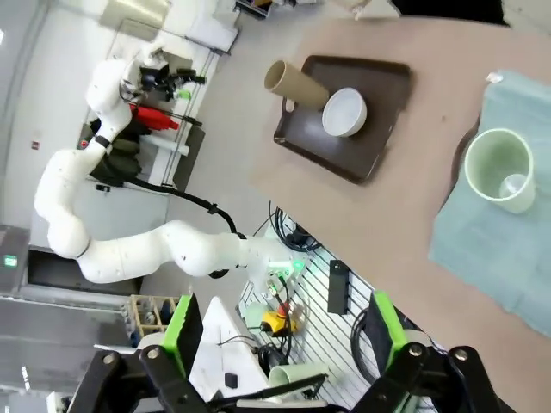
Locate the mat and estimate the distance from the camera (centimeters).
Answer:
(508, 249), 38.8 centimeters

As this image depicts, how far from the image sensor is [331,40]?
0.81 meters

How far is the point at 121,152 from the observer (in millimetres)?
3508

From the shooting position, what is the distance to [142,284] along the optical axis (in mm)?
4954

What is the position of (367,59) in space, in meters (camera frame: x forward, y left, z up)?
(0.656, -0.207, 0.362)

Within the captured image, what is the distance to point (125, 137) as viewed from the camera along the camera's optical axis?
11.598ft

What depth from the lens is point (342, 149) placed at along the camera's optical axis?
71.8cm

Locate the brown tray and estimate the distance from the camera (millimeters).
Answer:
(378,81), 653 millimeters

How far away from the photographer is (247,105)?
303.9 centimetres

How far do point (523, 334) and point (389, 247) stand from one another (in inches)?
12.06

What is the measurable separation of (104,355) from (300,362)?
0.93m

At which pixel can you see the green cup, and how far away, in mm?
[498, 170], 391 mm

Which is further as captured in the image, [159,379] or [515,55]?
[515,55]

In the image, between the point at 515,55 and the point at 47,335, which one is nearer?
the point at 515,55

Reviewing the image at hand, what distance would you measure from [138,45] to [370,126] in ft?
12.11

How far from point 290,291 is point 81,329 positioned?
321.0cm

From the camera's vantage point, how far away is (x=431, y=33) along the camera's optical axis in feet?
1.80

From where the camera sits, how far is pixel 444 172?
511 mm

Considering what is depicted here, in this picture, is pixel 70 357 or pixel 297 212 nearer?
pixel 297 212

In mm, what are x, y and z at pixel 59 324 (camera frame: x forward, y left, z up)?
(2789, 2501, -1269)
